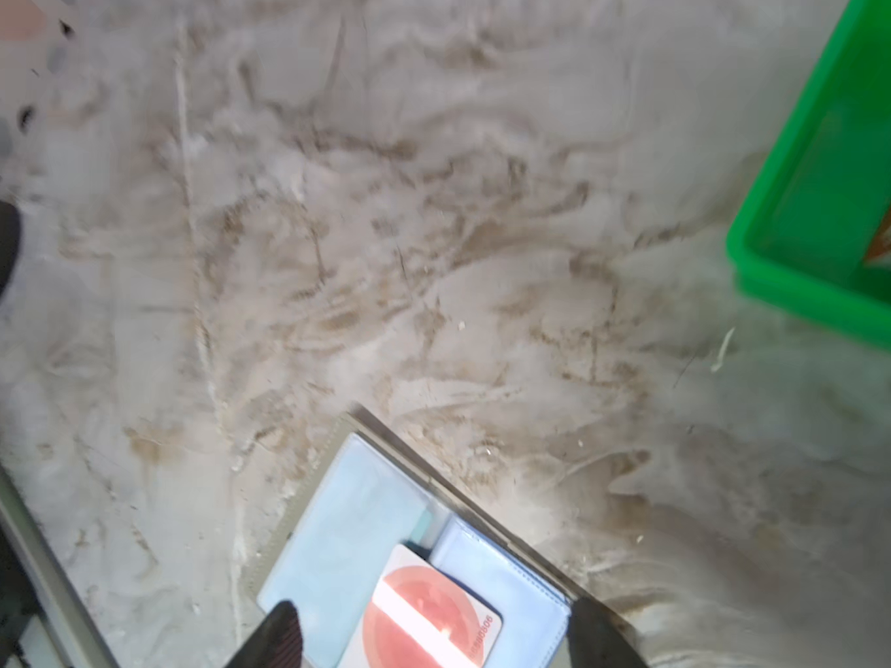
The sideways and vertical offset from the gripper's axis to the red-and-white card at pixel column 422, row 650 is 0.4 cm to the left and 9.4 cm down.
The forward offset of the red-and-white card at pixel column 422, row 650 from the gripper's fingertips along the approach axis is 5.5 cm.
